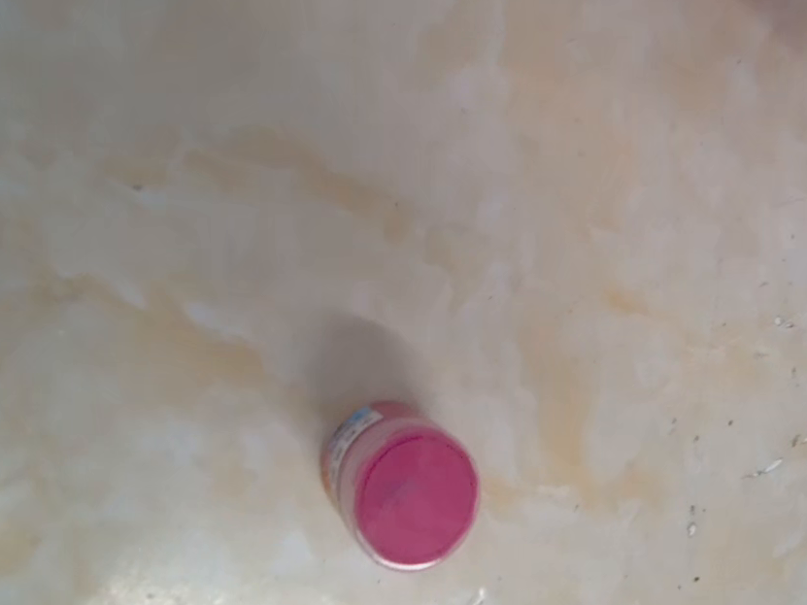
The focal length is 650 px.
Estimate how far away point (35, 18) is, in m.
0.139
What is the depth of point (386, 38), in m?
0.171
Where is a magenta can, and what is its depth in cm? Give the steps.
Location: (397, 466)
Endpoints: (345, 421), (457, 546)
Span in pixels = √((457 − 345)² + (546 − 421)²) = 168 px
Physical span ≈ 4.0 cm
Depth = focal length × physical span ÷ span in pixels = 650 × 4.0 ÷ 168 = 15.5 cm
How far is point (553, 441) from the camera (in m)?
0.204
